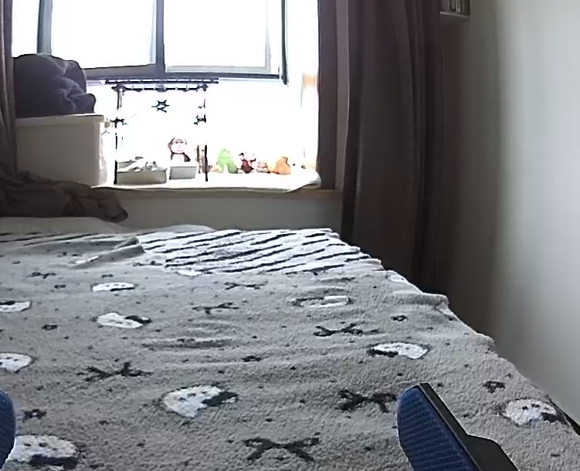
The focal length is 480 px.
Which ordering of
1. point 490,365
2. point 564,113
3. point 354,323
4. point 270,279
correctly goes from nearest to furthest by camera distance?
point 490,365 → point 354,323 → point 270,279 → point 564,113

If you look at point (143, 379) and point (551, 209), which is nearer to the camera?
point (143, 379)

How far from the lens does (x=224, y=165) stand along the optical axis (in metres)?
2.66

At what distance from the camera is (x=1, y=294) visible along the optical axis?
2.879 ft

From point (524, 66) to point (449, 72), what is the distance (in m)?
0.52

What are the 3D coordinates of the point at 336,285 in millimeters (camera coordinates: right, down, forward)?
(101, 106, 1024)

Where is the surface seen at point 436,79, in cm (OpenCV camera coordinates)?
(65.4, -67.0, 192.1)

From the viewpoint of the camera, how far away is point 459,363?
696mm

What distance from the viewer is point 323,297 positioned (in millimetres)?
960

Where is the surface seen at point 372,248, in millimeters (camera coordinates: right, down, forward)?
(350, 51, 1989)

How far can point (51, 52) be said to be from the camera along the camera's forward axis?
2337 mm

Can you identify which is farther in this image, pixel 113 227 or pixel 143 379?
pixel 113 227

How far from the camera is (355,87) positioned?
1.91 meters

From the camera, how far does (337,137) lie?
2050 millimetres

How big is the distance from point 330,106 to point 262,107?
732mm

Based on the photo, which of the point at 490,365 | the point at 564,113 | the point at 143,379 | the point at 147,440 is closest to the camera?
the point at 147,440

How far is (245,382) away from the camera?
0.63m

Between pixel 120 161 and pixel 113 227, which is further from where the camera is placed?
pixel 120 161

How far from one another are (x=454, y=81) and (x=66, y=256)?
173.5 centimetres

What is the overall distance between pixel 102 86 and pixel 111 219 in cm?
86.4

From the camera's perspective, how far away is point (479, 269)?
185.8 cm

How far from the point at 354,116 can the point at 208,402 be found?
1589 mm

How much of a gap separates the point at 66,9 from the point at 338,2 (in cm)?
157.8
